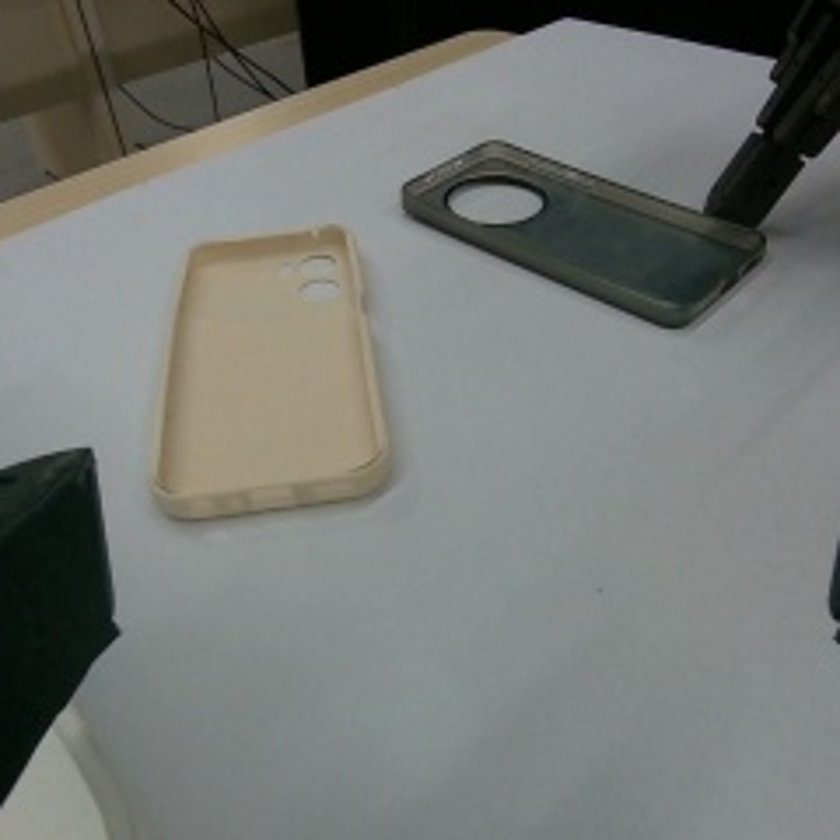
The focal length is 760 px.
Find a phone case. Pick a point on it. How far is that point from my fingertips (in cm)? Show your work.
Where the fingertips would meet: pixel (473, 471), depth ≈ 11.4 cm
Phone case: pixel (271, 439), depth ≈ 27.6 cm
Ahead = object depth - fingertip depth = 27.6 - 11.4 = 16.2 cm
Right of the fingertips ≈ -5.9 cm
Down from the fingertips ≈ -0.1 cm
Total distance = sqrt(ahead^2 + right^2 + down^2) = sqrt(16.2^2 + (-5.9)^2 + (-0.1)^2) = 17.2 cm
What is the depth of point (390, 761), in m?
0.188
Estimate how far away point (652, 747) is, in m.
0.187
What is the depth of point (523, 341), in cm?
31.3
